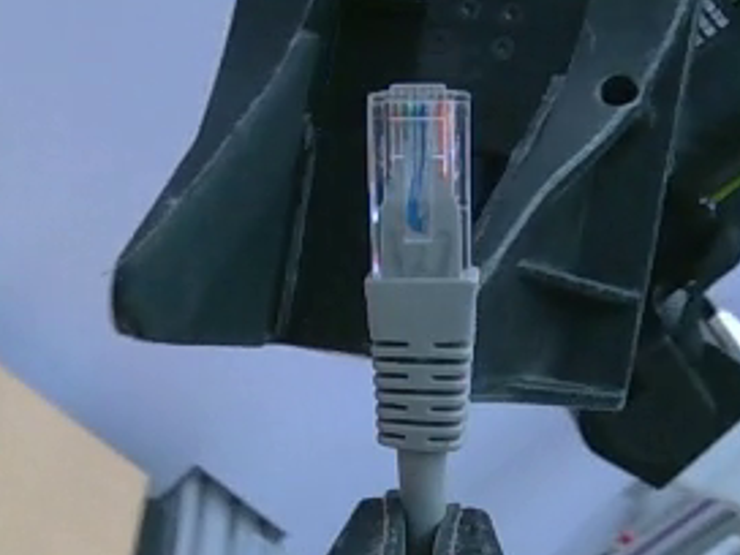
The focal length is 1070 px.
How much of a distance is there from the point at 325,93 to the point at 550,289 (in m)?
0.07

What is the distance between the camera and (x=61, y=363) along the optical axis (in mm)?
745

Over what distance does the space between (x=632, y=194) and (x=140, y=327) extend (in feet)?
0.35

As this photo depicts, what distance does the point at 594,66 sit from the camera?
21.6cm

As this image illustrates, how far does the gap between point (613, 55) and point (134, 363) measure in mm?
586

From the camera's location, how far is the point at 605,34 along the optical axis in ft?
0.72

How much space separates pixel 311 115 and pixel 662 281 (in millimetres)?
147

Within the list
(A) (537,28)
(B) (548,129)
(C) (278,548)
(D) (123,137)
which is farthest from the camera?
(C) (278,548)

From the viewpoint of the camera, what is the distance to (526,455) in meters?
0.82

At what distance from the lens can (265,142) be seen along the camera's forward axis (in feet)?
0.71

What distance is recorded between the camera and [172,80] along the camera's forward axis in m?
0.67

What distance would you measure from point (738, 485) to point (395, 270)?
310mm

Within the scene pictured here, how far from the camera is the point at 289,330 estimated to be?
9.35 inches

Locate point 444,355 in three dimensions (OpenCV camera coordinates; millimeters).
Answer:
(10, 10, 133)

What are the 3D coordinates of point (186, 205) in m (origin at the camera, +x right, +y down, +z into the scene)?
(-0.031, -0.012, 0.188)

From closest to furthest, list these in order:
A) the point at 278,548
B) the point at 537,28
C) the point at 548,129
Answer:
the point at 548,129 < the point at 537,28 < the point at 278,548

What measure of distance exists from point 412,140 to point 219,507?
27.38 inches

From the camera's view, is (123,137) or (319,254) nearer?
(319,254)

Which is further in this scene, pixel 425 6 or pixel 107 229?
pixel 107 229

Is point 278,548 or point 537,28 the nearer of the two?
point 537,28

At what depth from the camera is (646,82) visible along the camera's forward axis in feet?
0.70

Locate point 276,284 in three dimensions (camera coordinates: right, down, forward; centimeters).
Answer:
(-1.9, 0.2, 22.8)

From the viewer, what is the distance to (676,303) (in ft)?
1.15
